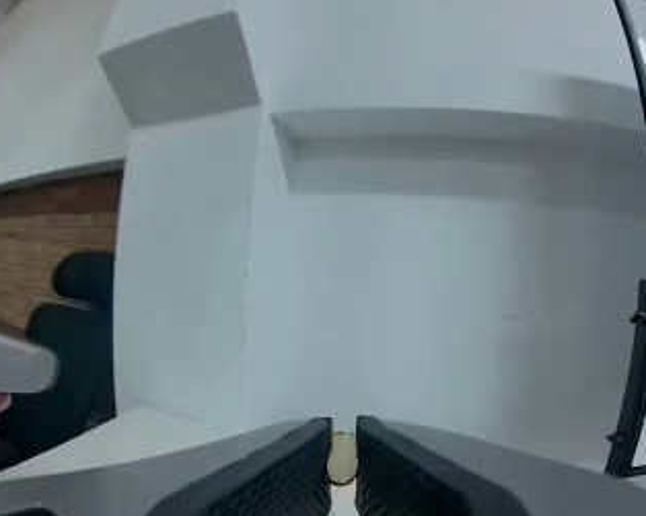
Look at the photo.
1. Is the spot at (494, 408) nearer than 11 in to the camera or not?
nope
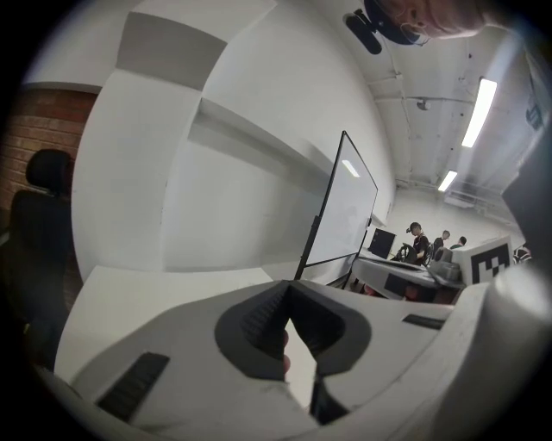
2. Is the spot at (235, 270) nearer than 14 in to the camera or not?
nope
